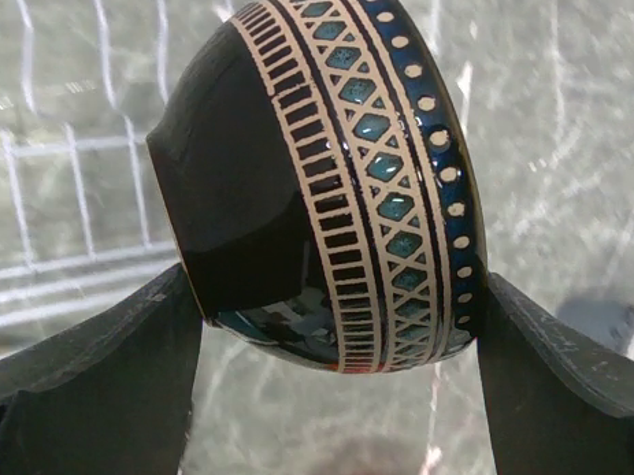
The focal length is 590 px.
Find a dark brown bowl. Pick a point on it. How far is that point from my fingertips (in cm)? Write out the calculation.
Where the fingertips would meet: pixel (345, 281), depth ≈ 14.9 cm
Dark brown bowl: pixel (312, 166), depth ≈ 11.4 cm
Ahead = object depth - fingertip depth = 11.4 - 14.9 = -3.5 cm
Right of the fingertips ≈ -0.5 cm
Down from the fingertips ≈ -2.6 cm
Total distance = √(ahead² + right² + down²) = √((-3.5)² + (-0.5)² + (-2.6)²) = 4.4 cm
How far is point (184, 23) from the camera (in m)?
0.350
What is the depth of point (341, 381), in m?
0.420
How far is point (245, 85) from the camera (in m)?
0.122
